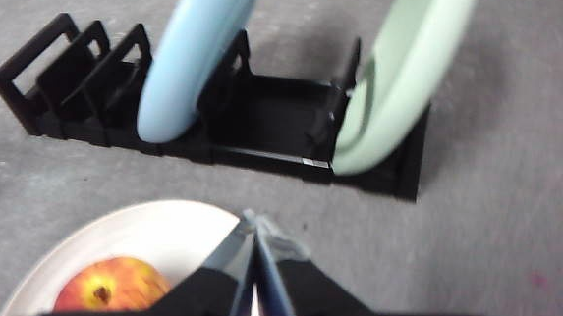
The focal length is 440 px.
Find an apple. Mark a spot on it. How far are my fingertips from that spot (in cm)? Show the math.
Where the fingertips would meet: at (256, 226), depth ≈ 13.4 cm
Apple: at (111, 287), depth ≈ 26.6 cm
Ahead = object depth − fingertip depth = 26.6 − 13.4 = 13.2 cm
Right of the fingertips ≈ -8.6 cm
Down from the fingertips ≈ 6.1 cm
Straight-line distance = √(ahead² + right² + down²) = √(13.2² + (-8.6)² + 6.1²) = 16.9 cm
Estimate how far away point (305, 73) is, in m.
0.480
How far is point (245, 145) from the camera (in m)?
0.412
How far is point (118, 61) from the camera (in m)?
0.432
